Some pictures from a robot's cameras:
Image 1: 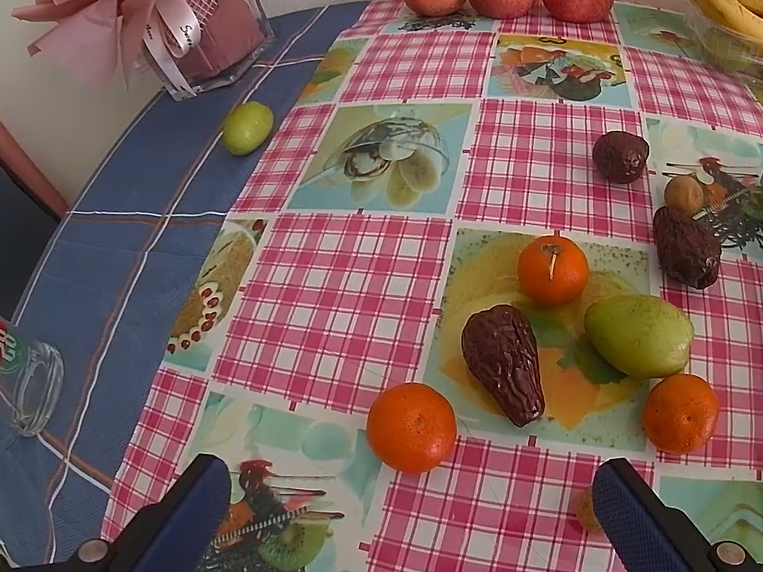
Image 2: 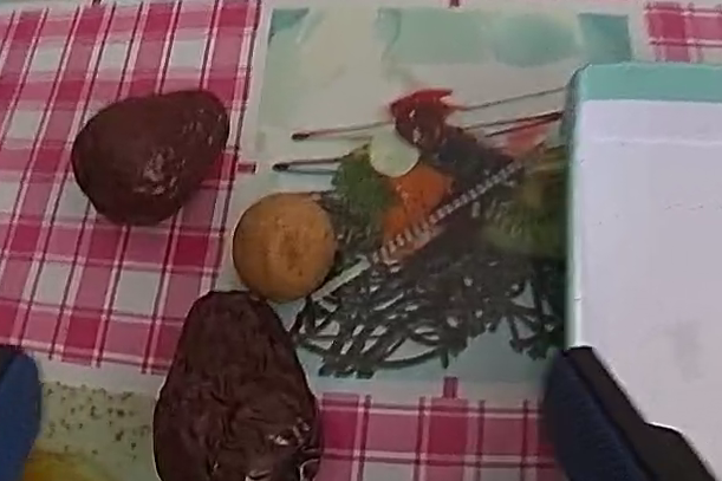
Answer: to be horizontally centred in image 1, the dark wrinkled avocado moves left.
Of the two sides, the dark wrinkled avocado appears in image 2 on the left.
